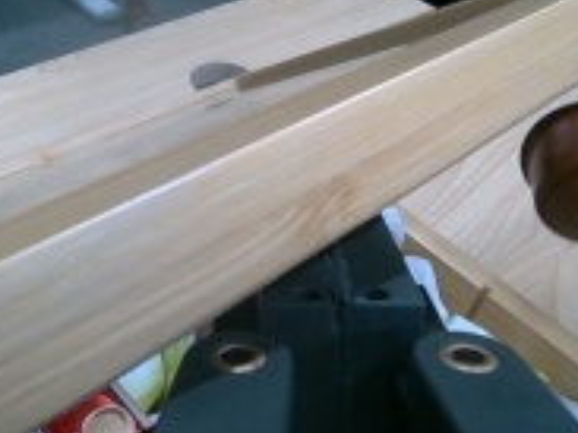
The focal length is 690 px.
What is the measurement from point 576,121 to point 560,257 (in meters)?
0.182

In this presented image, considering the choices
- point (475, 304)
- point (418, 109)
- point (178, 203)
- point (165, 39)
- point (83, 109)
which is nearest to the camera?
point (178, 203)

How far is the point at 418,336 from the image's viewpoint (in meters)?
0.081

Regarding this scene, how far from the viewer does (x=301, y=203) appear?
0.077 meters

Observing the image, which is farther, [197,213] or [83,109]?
[83,109]

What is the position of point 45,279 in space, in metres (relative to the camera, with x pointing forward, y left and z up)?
(0.059, 0.021, -0.006)

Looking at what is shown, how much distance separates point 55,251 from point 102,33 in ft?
5.820

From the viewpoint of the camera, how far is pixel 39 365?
59 millimetres

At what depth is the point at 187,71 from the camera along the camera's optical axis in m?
0.484

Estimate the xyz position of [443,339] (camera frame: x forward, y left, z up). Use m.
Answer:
(0.078, -0.017, -0.014)

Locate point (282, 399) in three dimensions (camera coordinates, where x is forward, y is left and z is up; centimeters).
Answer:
(6.6, 0.1, -1.8)

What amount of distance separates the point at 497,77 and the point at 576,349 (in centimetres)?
19.4

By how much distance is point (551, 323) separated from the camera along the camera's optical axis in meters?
0.271

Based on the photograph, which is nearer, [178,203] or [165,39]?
[178,203]

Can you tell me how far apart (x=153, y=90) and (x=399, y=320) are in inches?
15.97

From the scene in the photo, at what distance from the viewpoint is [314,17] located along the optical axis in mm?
575

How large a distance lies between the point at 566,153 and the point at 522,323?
67 millimetres

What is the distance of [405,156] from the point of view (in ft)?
0.288

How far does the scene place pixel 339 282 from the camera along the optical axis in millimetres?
84

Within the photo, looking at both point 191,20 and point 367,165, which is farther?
point 191,20

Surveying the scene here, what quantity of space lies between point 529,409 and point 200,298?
3.3 cm

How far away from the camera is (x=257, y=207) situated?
7.3 cm

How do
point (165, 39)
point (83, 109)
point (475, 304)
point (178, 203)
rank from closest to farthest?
point (178, 203) → point (475, 304) → point (83, 109) → point (165, 39)
